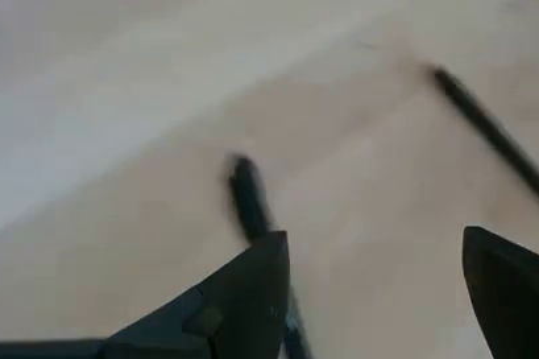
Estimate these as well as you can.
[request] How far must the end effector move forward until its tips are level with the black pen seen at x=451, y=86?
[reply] About 0.159 m.
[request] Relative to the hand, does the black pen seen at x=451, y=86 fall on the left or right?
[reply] Right, judging by the image.
